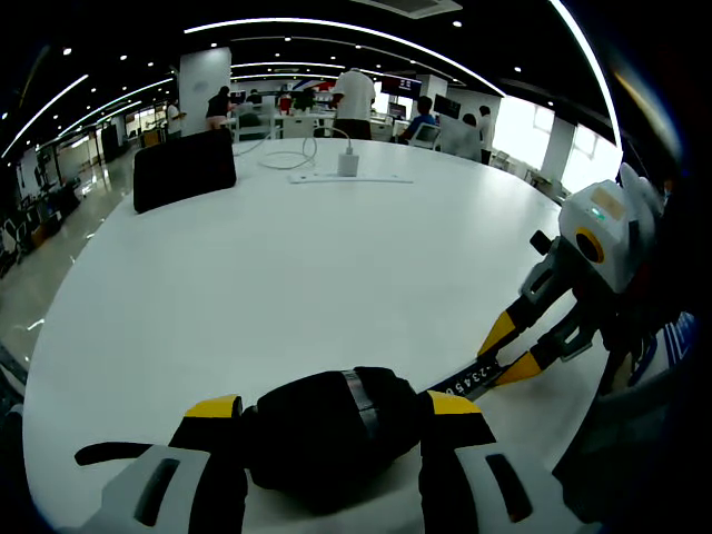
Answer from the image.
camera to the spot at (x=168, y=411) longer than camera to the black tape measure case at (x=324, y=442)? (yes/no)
yes
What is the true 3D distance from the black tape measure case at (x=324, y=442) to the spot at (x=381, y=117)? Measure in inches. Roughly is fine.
Measured point to point, the black tape measure case at (x=324, y=442) and the spot at (x=381, y=117) are 162 inches apart.
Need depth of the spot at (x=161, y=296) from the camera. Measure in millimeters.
From the viewpoint of this photo, the spot at (x=161, y=296) is 199 millimeters away.
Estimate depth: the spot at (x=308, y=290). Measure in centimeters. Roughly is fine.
Seen from the camera, the spot at (x=308, y=290) lies at a depth of 23 centimeters.
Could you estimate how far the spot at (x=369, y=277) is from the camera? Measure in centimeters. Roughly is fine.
In this image, the depth of the spot at (x=369, y=277) is roughly 25 centimeters.
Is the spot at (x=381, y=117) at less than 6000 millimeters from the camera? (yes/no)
yes
